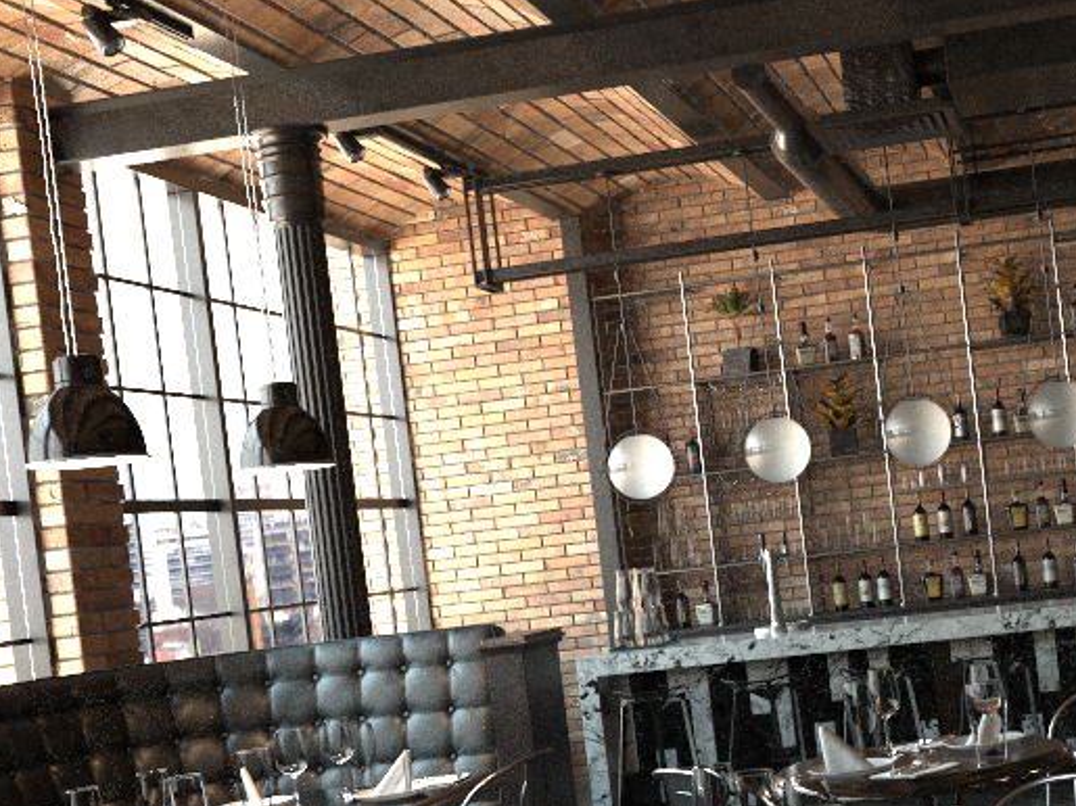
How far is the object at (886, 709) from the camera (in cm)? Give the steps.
Edge pixels: (883, 667), (886, 752)
Real size ≈ 23.8 cm
Size in the image = √((886 - 883)² + (752 - 667)²) = 85 px
Focal length ≈ 1850 px
Distance from the camera = focal length × real size / size in the image = 1850 × 23.8 / 85 = 518.0 cm
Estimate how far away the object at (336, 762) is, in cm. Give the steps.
Edge pixels: (337, 717), (342, 796)
Real size ≈ 24.5 cm
Size in the image = √((342 - 337)² + (796 - 717)²) = 79 px
Distance from the camera = focal length × real size / size in the image = 1850 × 24.5 / 79 = 573.7 cm
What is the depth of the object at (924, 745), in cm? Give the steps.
Edge pixels: (889, 749), (967, 742)
Real size ≈ 22.6 cm
Size in the image = √((967 - 889)² + (749 - 742)²) = 78 px
Distance from the camera = focal length × real size / size in the image = 1850 × 22.6 / 78 = 536.0 cm
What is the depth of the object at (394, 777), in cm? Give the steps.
Edge pixels: (352, 799), (409, 749)
Real size ≈ 23.0 cm
Size in the image = √((409 - 352)² + (799 - 749)²) = 76 px
Distance from the camera = focal length × real size / size in the image = 1850 × 23.0 / 76 = 559.9 cm
